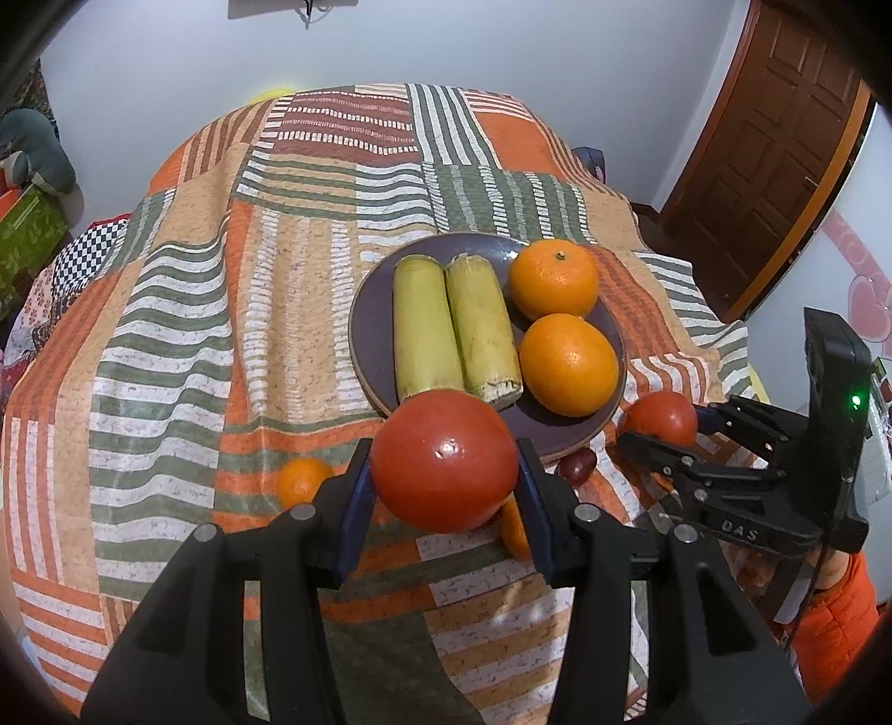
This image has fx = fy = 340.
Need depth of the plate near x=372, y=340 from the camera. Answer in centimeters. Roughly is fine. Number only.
21
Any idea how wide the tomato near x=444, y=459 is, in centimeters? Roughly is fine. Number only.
4
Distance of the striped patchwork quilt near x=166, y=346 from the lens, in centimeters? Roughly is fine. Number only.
19
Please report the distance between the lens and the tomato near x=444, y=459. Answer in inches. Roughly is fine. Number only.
4
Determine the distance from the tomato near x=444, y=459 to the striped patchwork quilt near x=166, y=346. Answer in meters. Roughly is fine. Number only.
0.23
